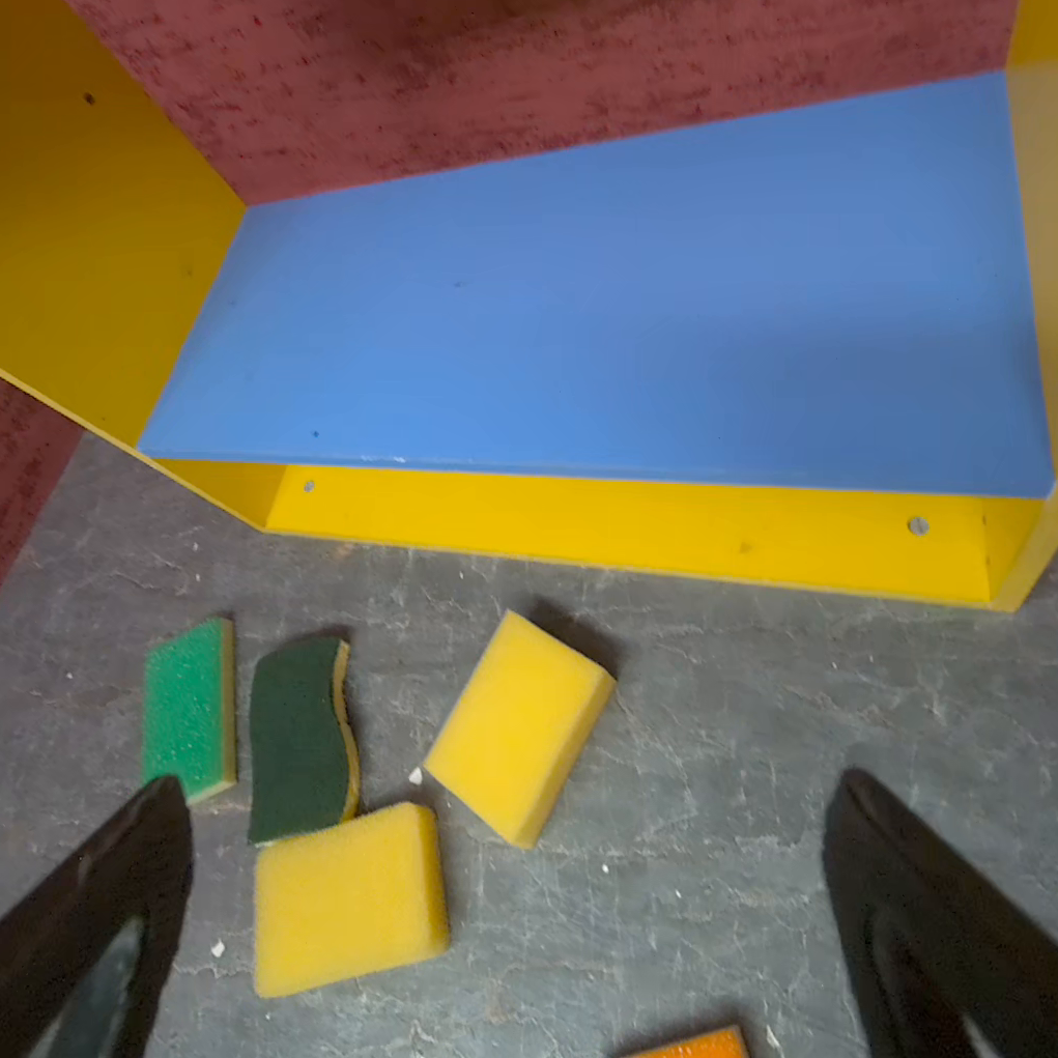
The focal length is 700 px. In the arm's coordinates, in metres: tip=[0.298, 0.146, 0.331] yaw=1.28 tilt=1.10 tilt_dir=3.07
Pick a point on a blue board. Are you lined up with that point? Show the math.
Blue board: pixel (740, 302)
Spot straight below the gripper: (760, 902)
Offset right in the image ≈ 0.049 m, ignoring height (the point only appears left of the landing spot because of the viewpoint)
Offset up in the image ≈ 0.217 m
Image right, in the arm's axes = (cos(yaw), sin(yaw)) = (cos(1.28), sin(1.28)) = (0.287, 0.958)
Image up, in the arm's axes = (-sin(yaw), cos(yaw)) = (-0.958, 0.287)
Move = offset right × image right + offset up × image up = 0.049 × (0.287, 0.958) + 0.217 × (-0.958, 0.287) = (-0.194, 0.109) m
New position = tip + move = (0.298, 0.146) + (-0.194, 0.109) = (0.104, 0.255) m
Length of the move = √((-0.194)² + 0.109²) = 0.223 m
Lined up (within 0.02 m)? 0.223 ≥ 0.02, so no
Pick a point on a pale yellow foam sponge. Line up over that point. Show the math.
Pale yellow foam sponge: pixel (533, 699)
Spot straight below the gripper: (760, 902)
Offset right in the image ≈ -0.103 m
Offset up in the image ≈ 0.090 m
Image right, in the arm's axes = (cos(yaw), sin(yaw)) = (cos(1.28), sin(1.28)) = (0.287, 0.958)
Image up, in the arm's axes = (-sin(yaw), cos(yaw)) = (-0.958, 0.287)
Move = offset right × image right + offset up × image up = -0.103 × (0.287, 0.958) + 0.090 × (-0.958, 0.287) = (-0.116, -0.073) m
New position = tip + move = (0.298, 0.146) + (-0.116, -0.073) = (0.182, 0.073) m
Length of the move = √((-0.116)² + (-0.073)²) = 0.137 m
Already lined up (within 0.02 m)? 0.137 ≥ 0.02, so no
